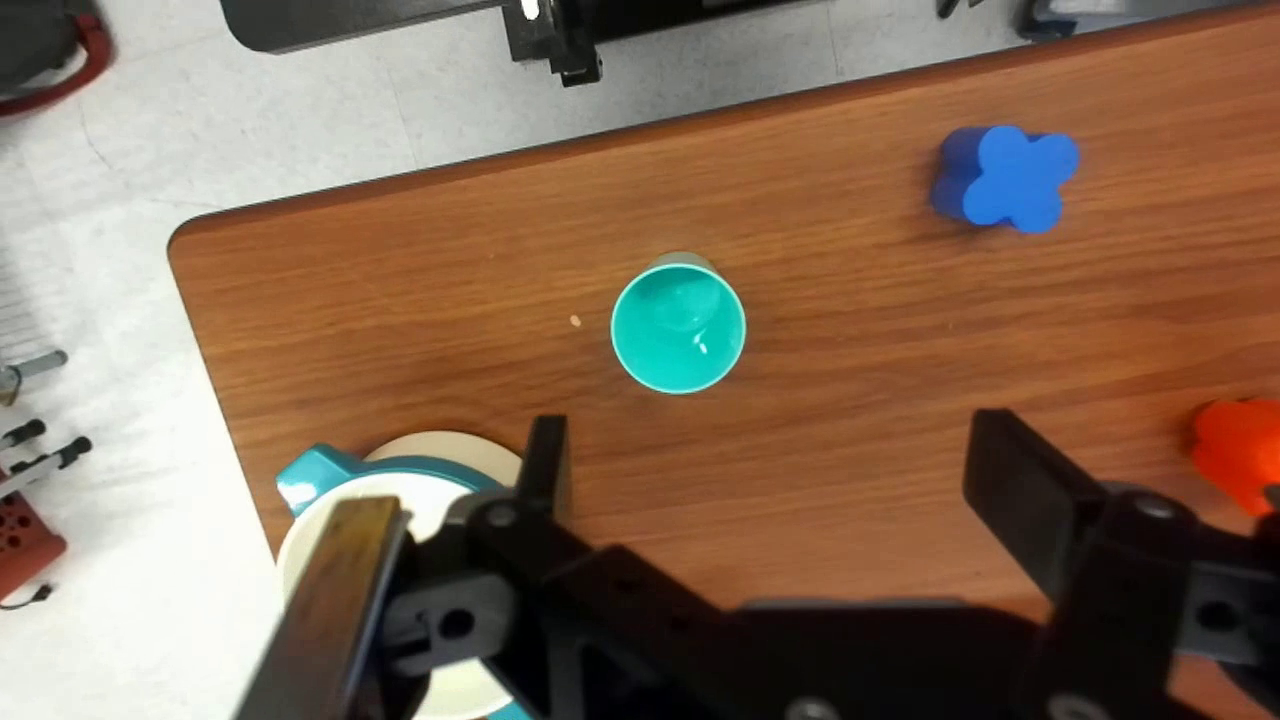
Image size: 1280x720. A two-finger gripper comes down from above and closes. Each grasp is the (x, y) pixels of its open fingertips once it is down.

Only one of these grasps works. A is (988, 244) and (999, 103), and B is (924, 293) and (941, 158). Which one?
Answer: A

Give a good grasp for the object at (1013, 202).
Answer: [[915, 162], [1062, 190]]

